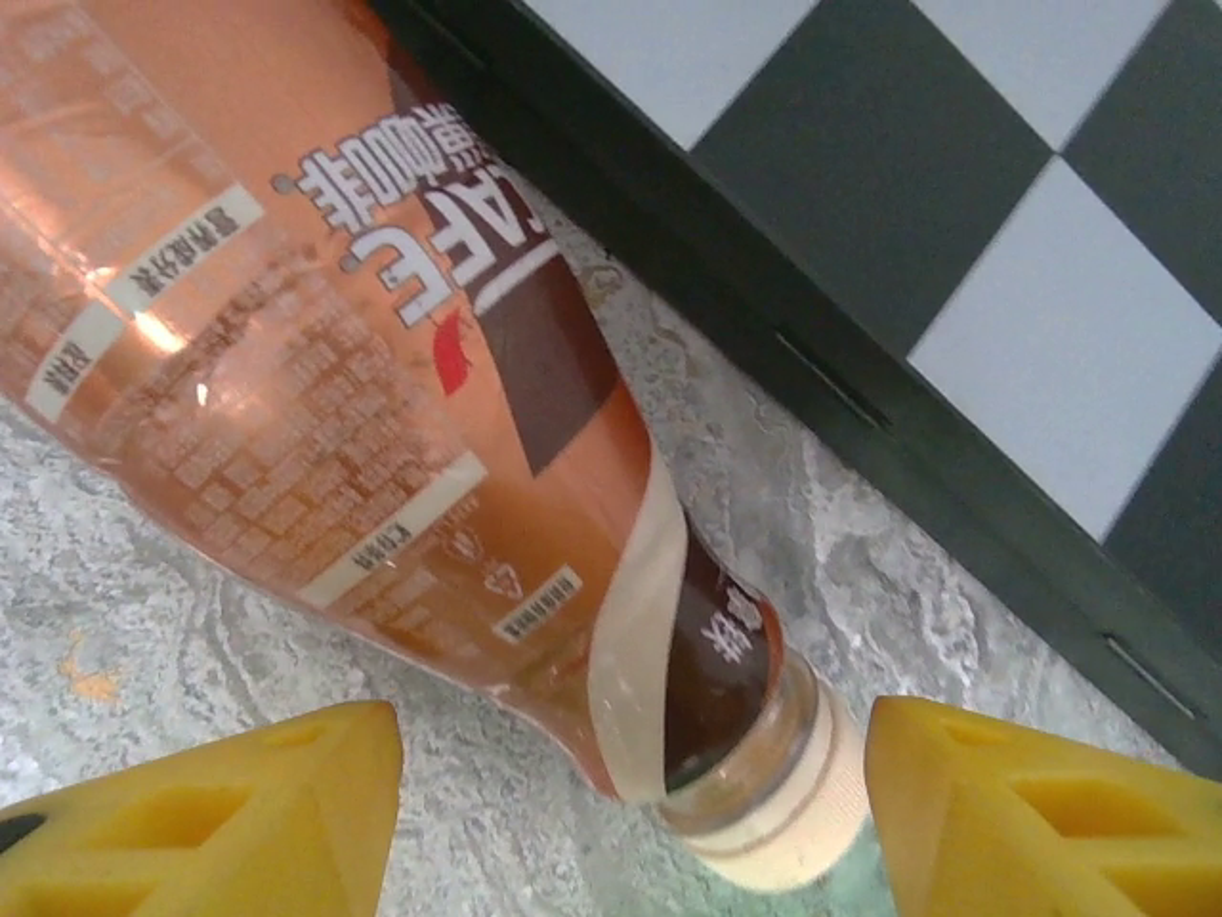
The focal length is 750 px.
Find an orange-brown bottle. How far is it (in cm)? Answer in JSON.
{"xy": [291, 306], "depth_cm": 6.6}
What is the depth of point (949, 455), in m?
0.109
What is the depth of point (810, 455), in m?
0.140
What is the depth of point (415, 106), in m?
0.075
